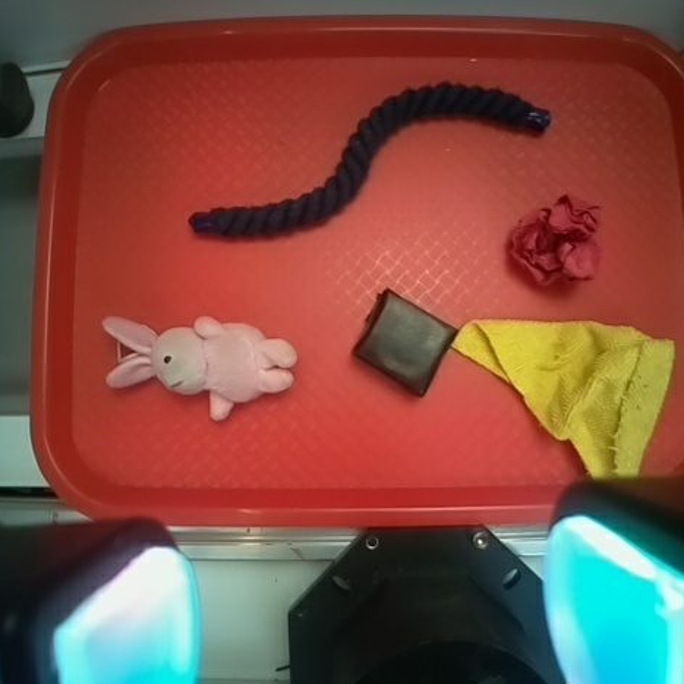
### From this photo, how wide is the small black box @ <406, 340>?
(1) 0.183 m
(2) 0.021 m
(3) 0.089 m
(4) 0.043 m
4

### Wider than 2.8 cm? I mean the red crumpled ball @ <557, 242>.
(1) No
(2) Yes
2

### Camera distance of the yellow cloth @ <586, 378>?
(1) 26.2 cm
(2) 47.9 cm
1

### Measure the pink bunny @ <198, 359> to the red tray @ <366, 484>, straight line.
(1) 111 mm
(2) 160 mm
1

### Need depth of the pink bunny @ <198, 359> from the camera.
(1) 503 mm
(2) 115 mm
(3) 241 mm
3

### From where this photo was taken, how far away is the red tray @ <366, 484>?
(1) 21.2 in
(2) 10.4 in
2

